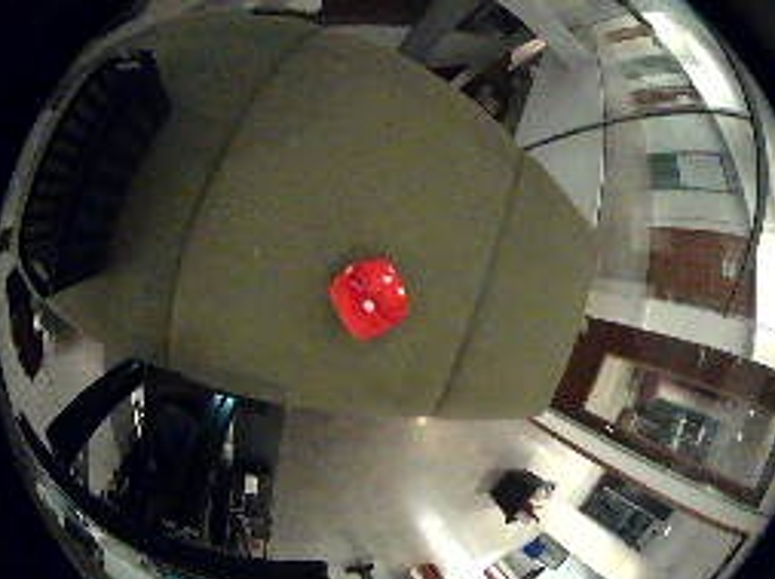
Query: How much jaw opening does the red toy require (centimetres)? Format: JSON
Result: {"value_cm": 11}
Query: Checking: how far is the red toy from my camera right now (centimetres)? Format: JSON
Result: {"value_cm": 33}
